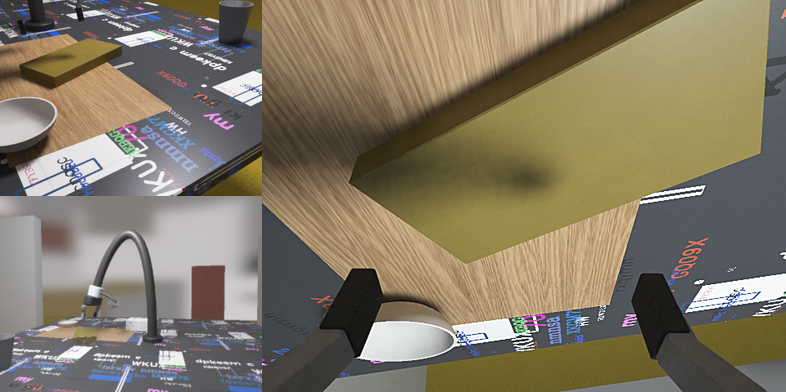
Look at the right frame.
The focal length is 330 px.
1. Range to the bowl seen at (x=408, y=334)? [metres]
0.367m.
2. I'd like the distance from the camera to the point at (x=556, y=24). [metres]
0.143m.
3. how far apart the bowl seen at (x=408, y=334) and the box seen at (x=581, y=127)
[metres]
0.320m.
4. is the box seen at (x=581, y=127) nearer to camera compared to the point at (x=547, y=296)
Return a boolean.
True
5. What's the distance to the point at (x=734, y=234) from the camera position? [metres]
0.296m.
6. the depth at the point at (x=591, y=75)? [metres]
0.139m.
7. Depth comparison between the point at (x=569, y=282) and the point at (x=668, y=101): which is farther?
The point at (x=569, y=282).
